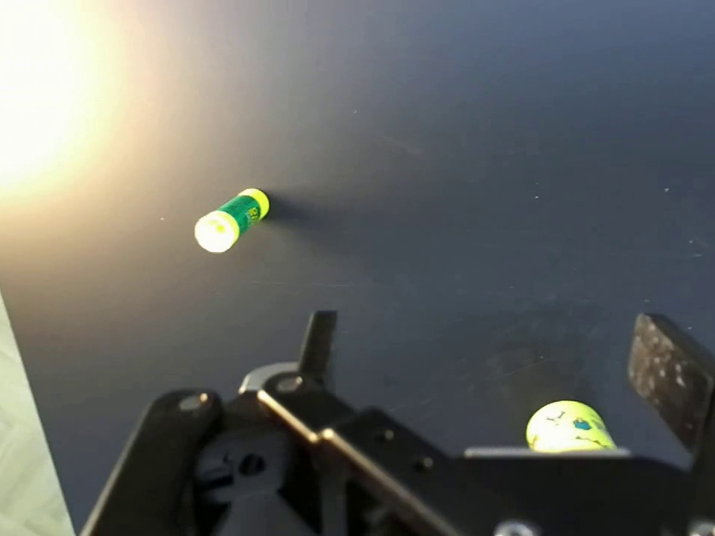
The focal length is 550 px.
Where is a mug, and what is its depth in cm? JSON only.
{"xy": [569, 427], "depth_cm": 55.9}
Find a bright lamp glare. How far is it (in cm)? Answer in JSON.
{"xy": [11, 89], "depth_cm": 52.8}
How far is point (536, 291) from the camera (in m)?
0.566
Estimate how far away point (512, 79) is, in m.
0.500
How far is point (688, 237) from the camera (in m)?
0.538
